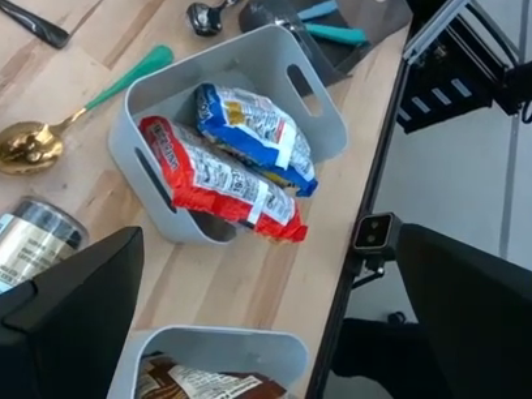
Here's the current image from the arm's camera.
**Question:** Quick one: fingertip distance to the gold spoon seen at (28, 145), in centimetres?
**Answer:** 25.6 cm

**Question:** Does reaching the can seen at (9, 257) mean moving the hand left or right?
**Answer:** left

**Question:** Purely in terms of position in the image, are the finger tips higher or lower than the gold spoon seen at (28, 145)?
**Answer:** lower

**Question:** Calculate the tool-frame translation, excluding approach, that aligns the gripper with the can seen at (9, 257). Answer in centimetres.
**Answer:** 14.7 cm left; 8.3 cm down

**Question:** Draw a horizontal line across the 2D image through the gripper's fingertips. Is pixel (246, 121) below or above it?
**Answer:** above

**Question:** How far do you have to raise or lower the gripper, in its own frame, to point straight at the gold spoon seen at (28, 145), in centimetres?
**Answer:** 3.4 cm down

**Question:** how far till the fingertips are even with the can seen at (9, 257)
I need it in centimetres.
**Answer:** 12.5 cm

